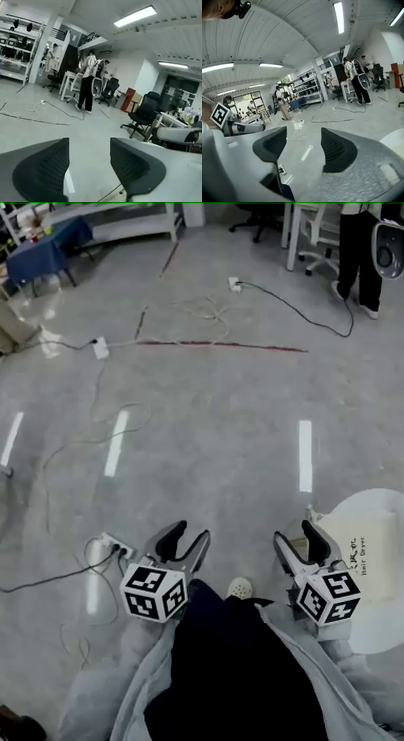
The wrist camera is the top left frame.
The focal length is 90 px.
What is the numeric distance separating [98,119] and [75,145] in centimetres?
109.4

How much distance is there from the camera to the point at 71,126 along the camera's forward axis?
5.143 ft

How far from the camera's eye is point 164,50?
3.006 m

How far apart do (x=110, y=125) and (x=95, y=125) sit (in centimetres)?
45.7

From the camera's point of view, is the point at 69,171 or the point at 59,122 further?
the point at 59,122

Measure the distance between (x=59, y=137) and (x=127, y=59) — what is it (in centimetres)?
426.1

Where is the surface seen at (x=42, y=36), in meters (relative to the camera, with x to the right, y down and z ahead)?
(-1.817, -2.028, 2.264)

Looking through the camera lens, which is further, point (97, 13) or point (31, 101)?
point (97, 13)

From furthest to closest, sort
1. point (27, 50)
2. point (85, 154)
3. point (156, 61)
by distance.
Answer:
point (156, 61), point (27, 50), point (85, 154)

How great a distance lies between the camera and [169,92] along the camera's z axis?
466.9 cm

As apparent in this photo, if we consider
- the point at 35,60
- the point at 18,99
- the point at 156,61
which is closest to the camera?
the point at 18,99

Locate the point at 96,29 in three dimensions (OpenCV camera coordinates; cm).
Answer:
(-11.9, -268.1, 300.1)

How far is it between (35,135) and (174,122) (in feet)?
7.809

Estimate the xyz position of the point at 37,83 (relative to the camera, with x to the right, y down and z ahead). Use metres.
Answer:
(-2.133, -0.542, 2.726)

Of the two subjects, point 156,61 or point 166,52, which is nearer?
point 166,52

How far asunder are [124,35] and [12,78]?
4.010 meters

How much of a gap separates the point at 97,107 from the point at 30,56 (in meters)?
2.502

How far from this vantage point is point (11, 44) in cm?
168.9

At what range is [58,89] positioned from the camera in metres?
3.184

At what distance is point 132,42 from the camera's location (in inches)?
134.08

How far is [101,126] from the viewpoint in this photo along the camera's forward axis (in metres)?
1.976

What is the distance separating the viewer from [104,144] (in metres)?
1.471

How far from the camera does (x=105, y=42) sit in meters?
3.923
